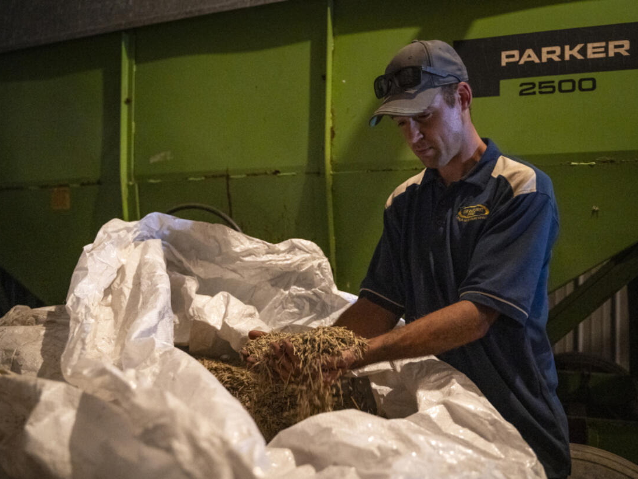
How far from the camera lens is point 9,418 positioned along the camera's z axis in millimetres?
1043

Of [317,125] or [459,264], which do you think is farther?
[317,125]

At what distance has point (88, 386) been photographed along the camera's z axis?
3.31 feet

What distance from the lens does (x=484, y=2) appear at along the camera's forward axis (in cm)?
201

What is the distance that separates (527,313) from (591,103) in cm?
110

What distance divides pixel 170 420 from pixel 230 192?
5.28 feet

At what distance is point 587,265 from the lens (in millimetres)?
1983

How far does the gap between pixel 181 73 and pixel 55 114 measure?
0.72 meters

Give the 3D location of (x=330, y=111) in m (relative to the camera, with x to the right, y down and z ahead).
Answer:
(0.05, -0.53, 2.19)

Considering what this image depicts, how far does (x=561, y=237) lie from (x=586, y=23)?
770 millimetres

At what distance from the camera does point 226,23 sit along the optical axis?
7.59 ft

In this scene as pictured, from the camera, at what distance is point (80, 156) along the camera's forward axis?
2.55m

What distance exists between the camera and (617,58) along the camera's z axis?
6.13ft

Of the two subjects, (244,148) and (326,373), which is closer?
(326,373)

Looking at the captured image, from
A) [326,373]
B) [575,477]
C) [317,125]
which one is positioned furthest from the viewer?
[317,125]

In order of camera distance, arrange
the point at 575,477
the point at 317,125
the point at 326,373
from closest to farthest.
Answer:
the point at 326,373, the point at 575,477, the point at 317,125

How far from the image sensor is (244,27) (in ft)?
7.51

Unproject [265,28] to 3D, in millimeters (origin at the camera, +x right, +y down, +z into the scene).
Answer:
(-232, -908, 2263)

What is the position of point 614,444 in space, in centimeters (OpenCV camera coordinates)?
(113, 78, 202)

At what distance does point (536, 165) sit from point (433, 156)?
0.76 meters

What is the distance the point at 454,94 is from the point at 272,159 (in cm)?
104

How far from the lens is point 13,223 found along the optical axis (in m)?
2.71

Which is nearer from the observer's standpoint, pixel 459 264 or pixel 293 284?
pixel 459 264
